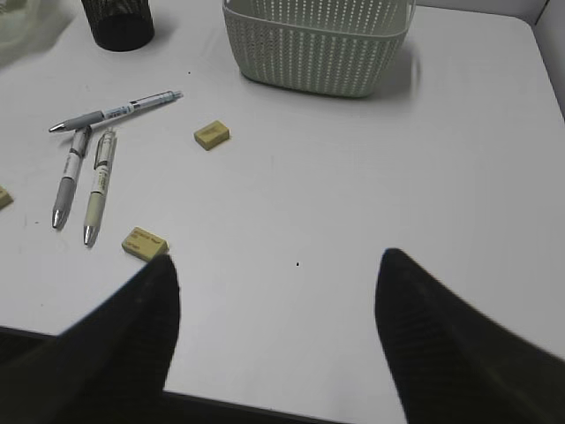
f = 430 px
**Sideways and up-down adjustment to point the claw at the basket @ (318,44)?**
47 mm to the right and 28 mm up

**Say whether the arm needs to shift left or right to align with the eraser.**
left

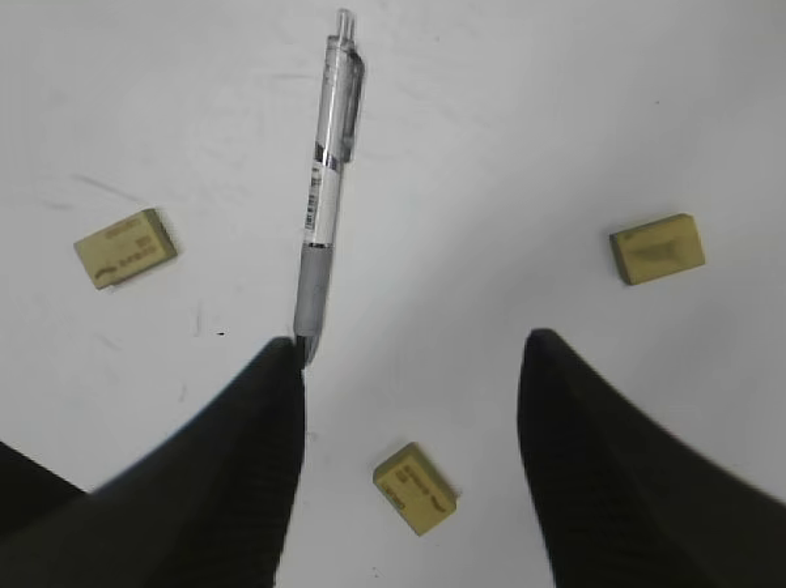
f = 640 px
**Say whether the arm needs to shift left or right to align with the pen.**
left

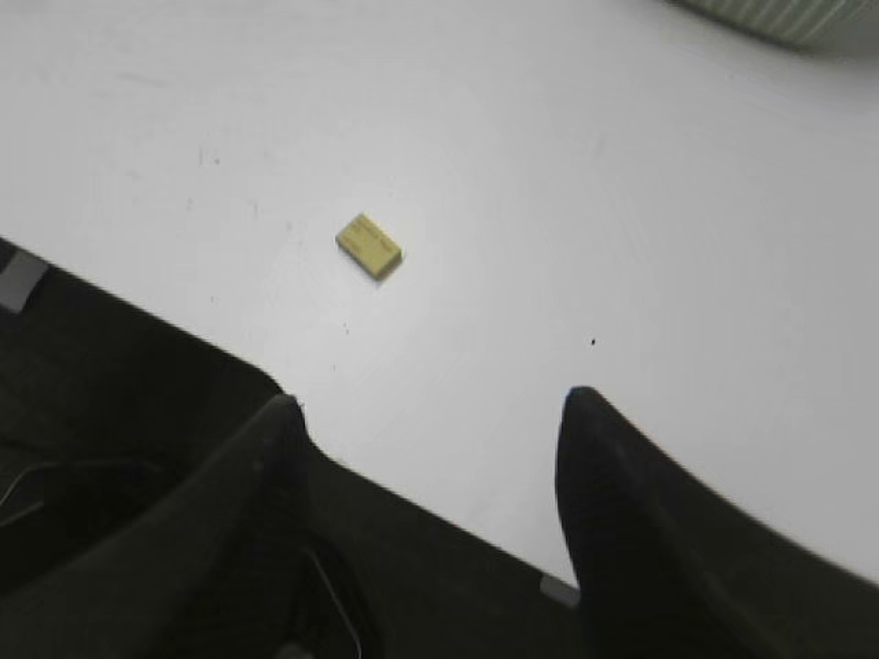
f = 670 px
**Say whether the arm needs to shift left or right to align with the eraser.**
left

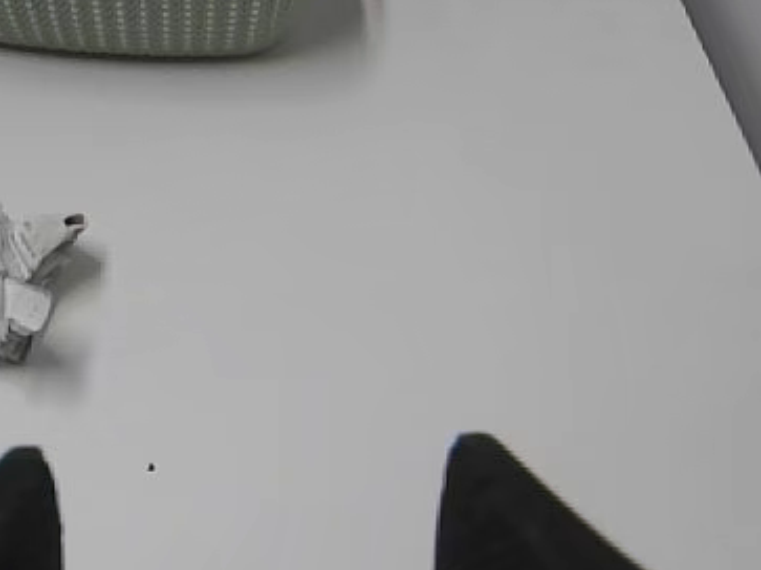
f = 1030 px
**Say whether the arm needs to shift left or right to align with the paper @ (22,283).**
left

